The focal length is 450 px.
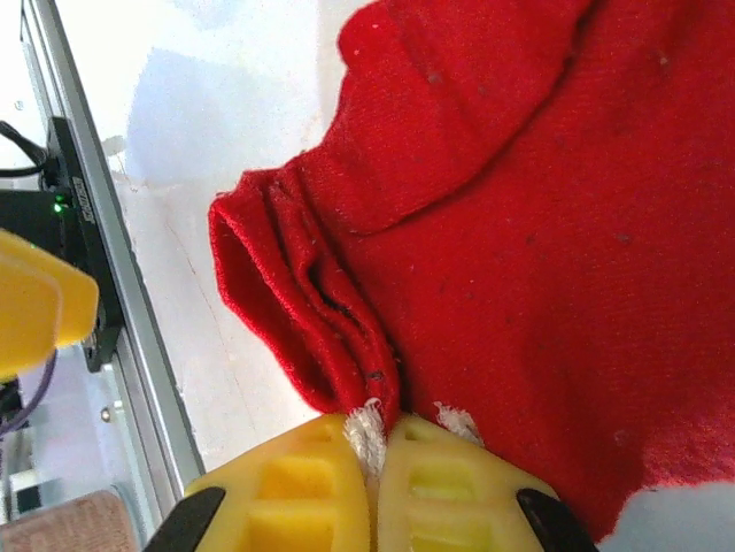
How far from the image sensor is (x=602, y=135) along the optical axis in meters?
0.064

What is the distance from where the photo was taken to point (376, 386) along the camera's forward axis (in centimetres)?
8.0

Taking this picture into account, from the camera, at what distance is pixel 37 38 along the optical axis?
1.269ft

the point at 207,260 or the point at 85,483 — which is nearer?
the point at 207,260

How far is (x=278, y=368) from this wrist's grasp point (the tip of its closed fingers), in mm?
55

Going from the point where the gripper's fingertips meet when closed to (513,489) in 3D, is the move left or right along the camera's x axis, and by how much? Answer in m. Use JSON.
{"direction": "right", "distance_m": 0.019}

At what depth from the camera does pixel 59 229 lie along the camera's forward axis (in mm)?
294

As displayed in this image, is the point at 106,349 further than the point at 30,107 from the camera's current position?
No

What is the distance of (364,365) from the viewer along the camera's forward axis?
0.269 feet

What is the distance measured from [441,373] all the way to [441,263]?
0.064 feet

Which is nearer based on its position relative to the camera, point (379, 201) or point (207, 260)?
point (379, 201)

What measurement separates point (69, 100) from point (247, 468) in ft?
1.173

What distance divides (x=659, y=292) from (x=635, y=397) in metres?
0.015

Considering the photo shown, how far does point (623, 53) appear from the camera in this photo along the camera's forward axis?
6.2 cm

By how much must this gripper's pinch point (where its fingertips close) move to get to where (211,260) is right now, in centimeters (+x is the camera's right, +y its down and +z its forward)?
(-5.9, -4.0, 7.6)

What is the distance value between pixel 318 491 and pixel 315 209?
0.176 ft

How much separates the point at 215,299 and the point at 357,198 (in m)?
0.101

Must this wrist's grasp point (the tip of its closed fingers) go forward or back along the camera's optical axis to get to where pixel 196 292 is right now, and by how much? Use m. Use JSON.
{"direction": "forward", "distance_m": 0.089}

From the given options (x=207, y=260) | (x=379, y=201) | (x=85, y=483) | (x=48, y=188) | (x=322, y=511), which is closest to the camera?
(x=322, y=511)

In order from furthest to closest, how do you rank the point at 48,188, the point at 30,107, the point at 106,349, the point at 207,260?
the point at 30,107
the point at 48,188
the point at 106,349
the point at 207,260

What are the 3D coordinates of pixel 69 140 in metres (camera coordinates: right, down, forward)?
(-0.212, -0.097, 0.320)

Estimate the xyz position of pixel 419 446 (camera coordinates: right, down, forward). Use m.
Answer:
(0.009, 0.029, 0.075)

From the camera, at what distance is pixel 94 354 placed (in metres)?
0.287

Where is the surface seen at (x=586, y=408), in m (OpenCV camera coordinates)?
(0.033, 0.020, 0.067)

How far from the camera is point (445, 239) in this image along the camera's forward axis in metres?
0.081

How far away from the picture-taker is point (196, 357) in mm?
188
